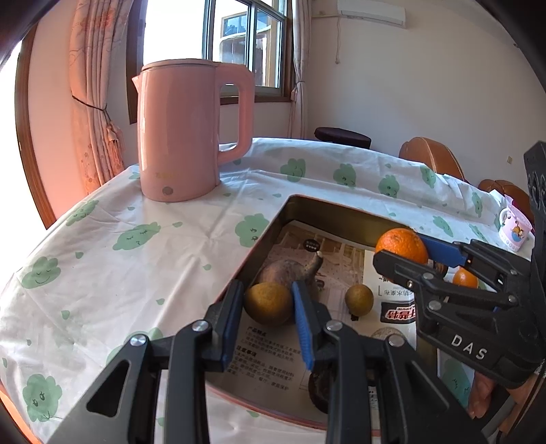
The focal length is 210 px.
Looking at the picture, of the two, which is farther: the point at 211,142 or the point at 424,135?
the point at 424,135

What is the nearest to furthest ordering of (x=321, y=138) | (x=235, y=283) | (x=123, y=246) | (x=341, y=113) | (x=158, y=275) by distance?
(x=235, y=283), (x=158, y=275), (x=123, y=246), (x=321, y=138), (x=341, y=113)

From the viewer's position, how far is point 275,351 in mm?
133

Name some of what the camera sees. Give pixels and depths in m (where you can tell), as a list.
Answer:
- dark brown stemmed fruit (290, 269): 0.138 m
- paper-lined tray (270, 232): 0.184 m
- small yellow-brown fruit (359, 300): 0.146 m
- tall pink kettle (186, 133): 0.252 m
- small brownish-yellow fruit (268, 302): 0.106 m
- small patterned cup (515, 226)

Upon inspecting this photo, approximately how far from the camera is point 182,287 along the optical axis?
17.3 cm

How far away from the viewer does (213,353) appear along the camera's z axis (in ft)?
0.220

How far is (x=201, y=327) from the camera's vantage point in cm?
7.6

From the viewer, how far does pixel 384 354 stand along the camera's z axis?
0.061 meters

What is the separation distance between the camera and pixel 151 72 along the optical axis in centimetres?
18.2

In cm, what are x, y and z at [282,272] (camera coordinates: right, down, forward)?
(1.0, 2.6, 13.7)

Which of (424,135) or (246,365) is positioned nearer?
(246,365)

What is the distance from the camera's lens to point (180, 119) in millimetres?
237

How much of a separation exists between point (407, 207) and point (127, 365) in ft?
1.371

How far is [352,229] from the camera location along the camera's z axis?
0.221 m

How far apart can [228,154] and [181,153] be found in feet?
0.270

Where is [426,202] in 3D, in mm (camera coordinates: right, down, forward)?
(323, -64, 328)

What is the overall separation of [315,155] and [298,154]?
0.032m

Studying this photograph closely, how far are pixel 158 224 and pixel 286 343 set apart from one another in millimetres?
210
